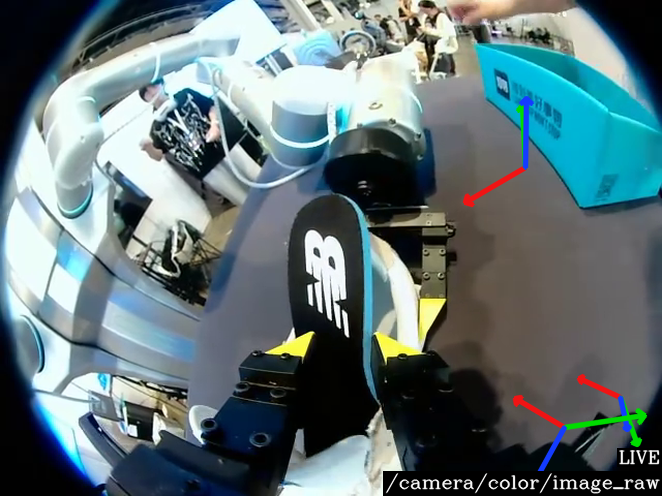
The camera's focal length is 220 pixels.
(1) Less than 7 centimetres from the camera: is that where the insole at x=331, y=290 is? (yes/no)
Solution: no
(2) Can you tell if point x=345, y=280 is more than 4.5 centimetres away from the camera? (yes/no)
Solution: yes
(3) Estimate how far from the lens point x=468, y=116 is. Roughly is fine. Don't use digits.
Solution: thirty-two centimetres
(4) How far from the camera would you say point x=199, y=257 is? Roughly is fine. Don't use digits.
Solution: two hundred six centimetres
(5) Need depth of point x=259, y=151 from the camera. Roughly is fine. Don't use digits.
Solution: two hundred seventy-six centimetres
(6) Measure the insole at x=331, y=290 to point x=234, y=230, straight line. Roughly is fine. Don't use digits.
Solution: forty-three centimetres
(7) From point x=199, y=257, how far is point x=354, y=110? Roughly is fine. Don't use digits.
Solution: two hundred forty-nine centimetres
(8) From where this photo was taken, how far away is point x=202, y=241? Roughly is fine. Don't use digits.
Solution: two hundred five centimetres
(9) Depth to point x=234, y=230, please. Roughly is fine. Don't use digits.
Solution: forty-six centimetres
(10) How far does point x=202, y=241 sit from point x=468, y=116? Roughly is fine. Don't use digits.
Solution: two hundred fifty-three centimetres
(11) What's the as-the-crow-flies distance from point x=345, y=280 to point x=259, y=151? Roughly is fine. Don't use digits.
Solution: three hundred thirty-one centimetres
